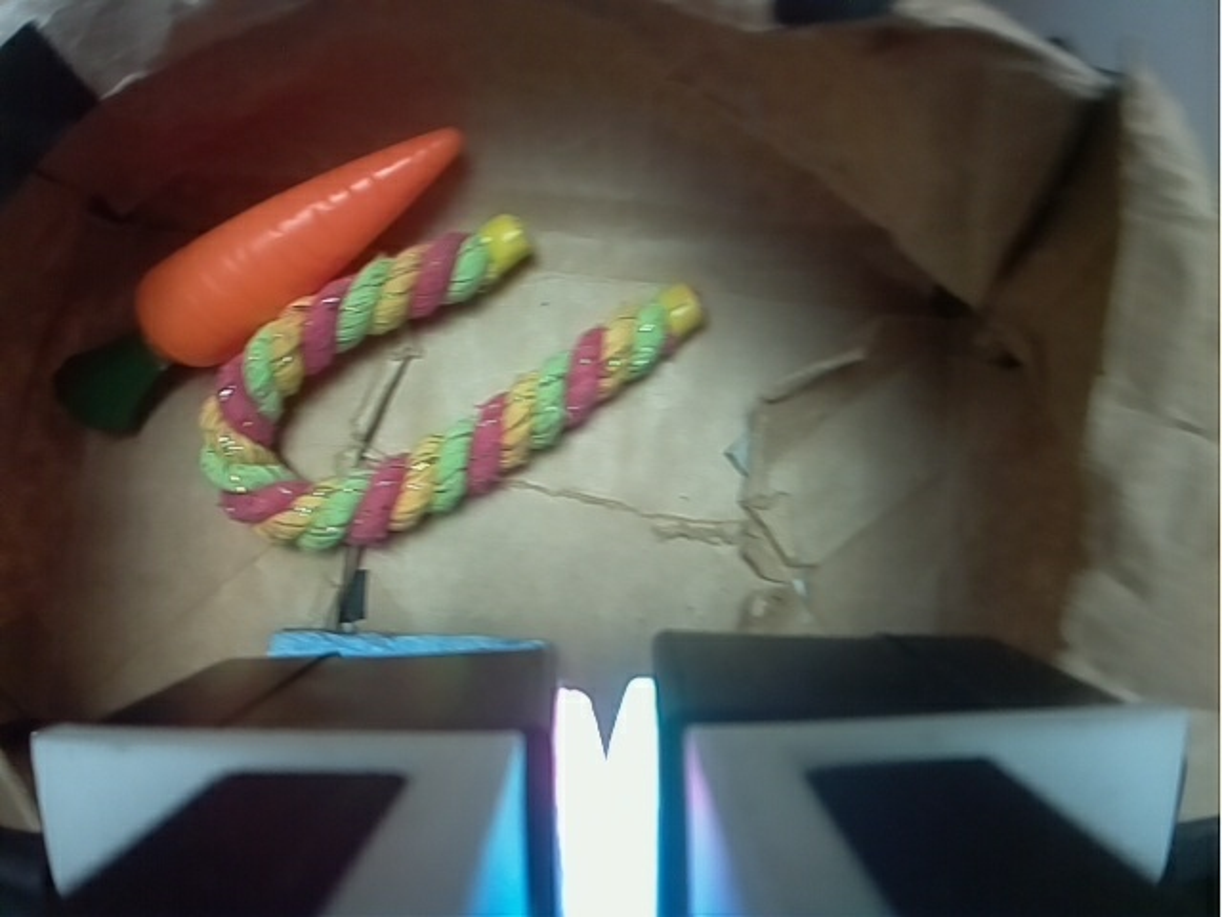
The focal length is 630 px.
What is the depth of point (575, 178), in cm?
16.9
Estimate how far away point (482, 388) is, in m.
0.17
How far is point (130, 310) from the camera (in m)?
0.17
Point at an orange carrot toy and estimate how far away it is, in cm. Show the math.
Location: (231, 277)
Opposite edges: (227, 222), (286, 302)
Span in pixels = √((286 - 227)² + (302 - 222)²) = 99 px
True span ≈ 2.5 cm
Distance = focal length × true span / span in pixels = 630 × 2.5 / 99 = 15.9 cm
